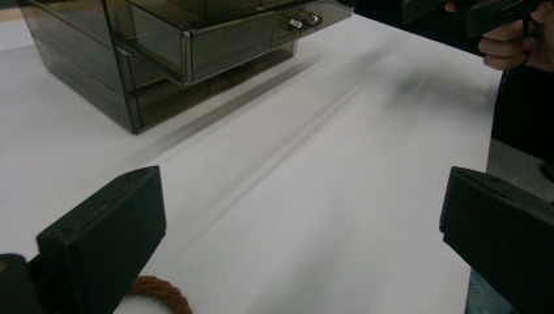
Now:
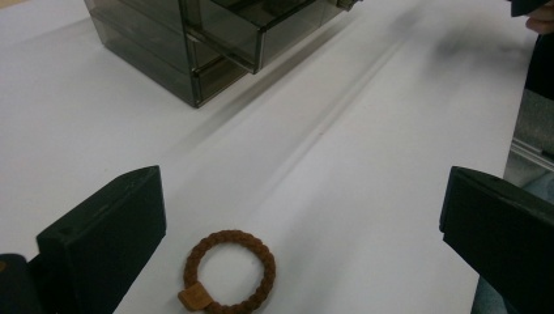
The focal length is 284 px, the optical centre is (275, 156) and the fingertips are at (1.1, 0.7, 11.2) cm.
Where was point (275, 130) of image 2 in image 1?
[221, 160]
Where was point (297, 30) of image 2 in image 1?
[242, 52]
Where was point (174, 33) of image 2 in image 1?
[104, 46]
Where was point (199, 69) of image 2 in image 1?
[137, 91]
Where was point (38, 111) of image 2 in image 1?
out of view
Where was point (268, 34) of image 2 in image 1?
[196, 42]
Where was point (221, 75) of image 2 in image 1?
[169, 103]
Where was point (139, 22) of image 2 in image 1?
[73, 39]
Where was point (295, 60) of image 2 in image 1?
[255, 93]
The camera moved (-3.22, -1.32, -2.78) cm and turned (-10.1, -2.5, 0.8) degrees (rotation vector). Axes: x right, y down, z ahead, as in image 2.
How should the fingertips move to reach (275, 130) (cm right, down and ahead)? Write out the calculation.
Same point in image 1: (221, 160)
Lens distortion: small
With the camera's turn undone = (221, 160) rotated by (10.1, 2.5, -0.8) degrees = (233, 110)
Parallax in x = 233 - 275 = -42 px
Pixels from centre = 233 - 275 = -42 px
Depth = (focal length · move right - pixels from centre · move ahead) / parallax = (284 · (-3.22) - (-42) · (-2.78)) / (-42) = (-914.48 - 116.76) / (-42) = -1031.24 / (-42) = 24.6 cm
Right of the camera = (x - centre x) · depth / focal length = (275 - 275) · 24.6 / 284 = 0.0 cm
Down from the camera = (y - centre y) · depth / focal length = (130 - 156) · 24.6 / 284 = -2.3 cm
Offset = (right, down, depth) - fingertips = (0.0, -2.3, 24.6) - (1.1, 0.7, 11.2) = (-1.1, -3.0, 13.4) cm
Would closing now pinch that exact spot? no
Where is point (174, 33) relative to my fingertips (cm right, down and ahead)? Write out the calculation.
Same point in image 1: (104, 46)
Lens distortion: small
With the camera's turn undone = (104, 46) rotated by (10.1, 2.5, -0.8) degrees = (104, -10)
Parallax in x = 104 - 174 = -70 px
Pixels from centre = 104 - 275 = -171 px
Depth = (focal length · move right - pixels from centre · move ahead) / parallax = (284 · (-3.22) - (-171) · (-2.78)) / (-70) = (-914.48 - 475.38) / (-70) = -1389.86 / (-70) = 19.9 cm
Right of the camera = (x - centre x) · depth / focal length = (174 - 275) · 19.9 / 284 = -7.1 cm
Down from the camera = (y - centre y) · depth / focal length = (33 - 156) · 19.9 / 284 = -8.6 cm
Offset = (right, down, depth) - fingertips = (-7.1, -8.6, 19.9) - (1.1, 0.7, 11.2) = (-8.2, -9.3, 8.7) cm
Would closing now pinch that exact spot? no
